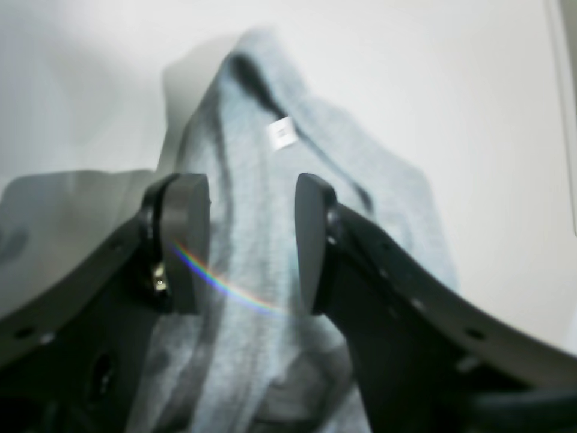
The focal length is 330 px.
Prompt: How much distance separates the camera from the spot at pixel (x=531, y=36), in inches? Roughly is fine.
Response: 13 in

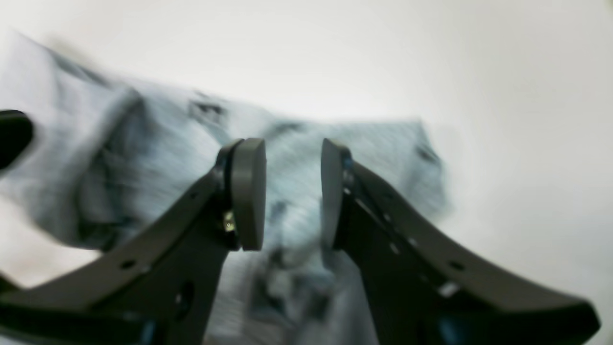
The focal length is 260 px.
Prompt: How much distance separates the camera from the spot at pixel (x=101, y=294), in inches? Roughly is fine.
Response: 2 in

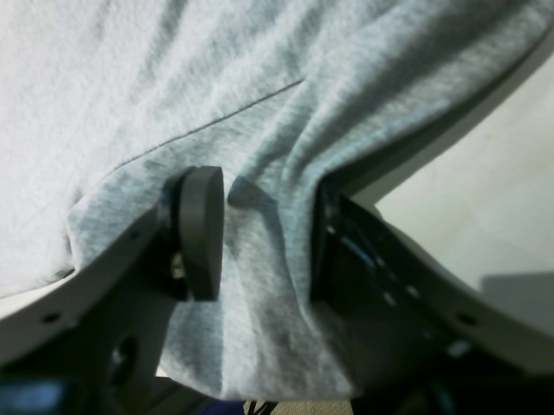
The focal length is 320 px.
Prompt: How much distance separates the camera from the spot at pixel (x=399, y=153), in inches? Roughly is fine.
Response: 4 in

